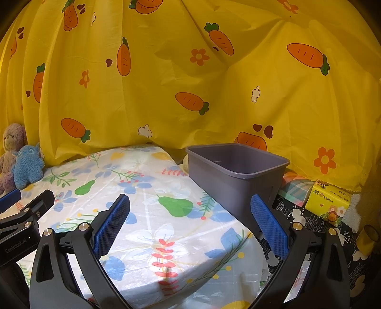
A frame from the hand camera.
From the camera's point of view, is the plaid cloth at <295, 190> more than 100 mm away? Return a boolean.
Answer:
True
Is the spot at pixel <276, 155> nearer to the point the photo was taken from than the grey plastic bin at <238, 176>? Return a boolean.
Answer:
False
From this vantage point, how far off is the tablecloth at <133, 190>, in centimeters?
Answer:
Approx. 35.5 cm
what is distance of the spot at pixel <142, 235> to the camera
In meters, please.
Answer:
Approx. 0.224 m
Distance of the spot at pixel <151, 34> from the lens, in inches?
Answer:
Approx. 18.5 in
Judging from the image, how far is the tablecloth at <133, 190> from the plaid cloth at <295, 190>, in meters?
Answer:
Approx. 0.472 m
